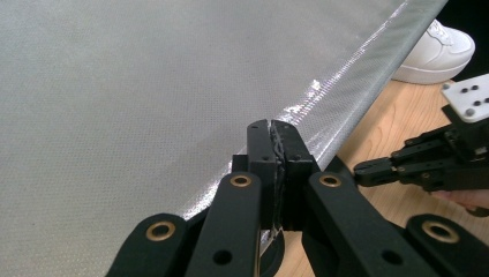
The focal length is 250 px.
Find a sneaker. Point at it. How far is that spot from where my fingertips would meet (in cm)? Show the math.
Where the fingertips would meet: pixel (267, 143), depth ~ 11.2 cm
Sneaker: pixel (437, 60), depth ~ 41.5 cm
Ahead = object depth - fingertip depth = 41.5 - 11.2 = 30.3 cm
Right of the fingertips ~ 31.3 cm
Down from the fingertips ~ -13.2 cm
Straight-line distance = sqrt(ahead**2 + right**2 + down**2) = sqrt(30.3**2 + 31.3**2 + (-13.2)**2) = 45.5 cm
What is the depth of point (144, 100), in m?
0.146
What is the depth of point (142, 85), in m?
0.153
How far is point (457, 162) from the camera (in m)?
0.236
